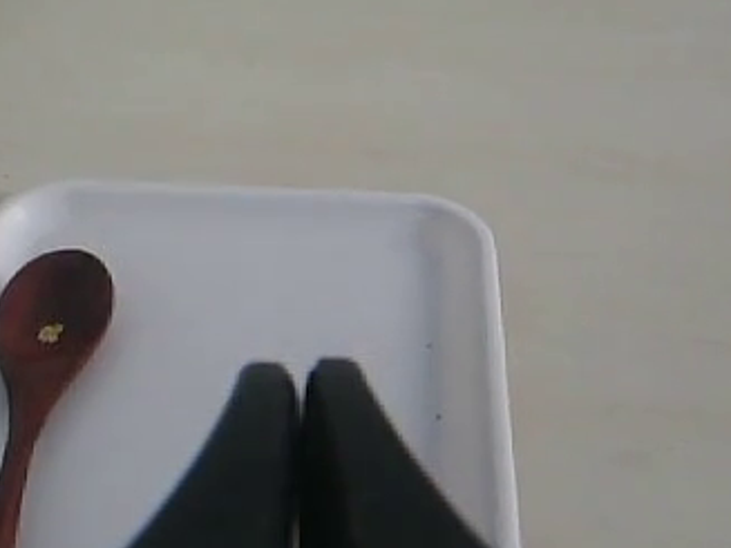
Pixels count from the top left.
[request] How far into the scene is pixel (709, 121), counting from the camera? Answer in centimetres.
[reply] 49.6 cm
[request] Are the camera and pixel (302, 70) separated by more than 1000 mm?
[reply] no
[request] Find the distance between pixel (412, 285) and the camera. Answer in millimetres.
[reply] 410 mm
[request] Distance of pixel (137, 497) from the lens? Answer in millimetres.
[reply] 337 mm
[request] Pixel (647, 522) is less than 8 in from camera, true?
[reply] no
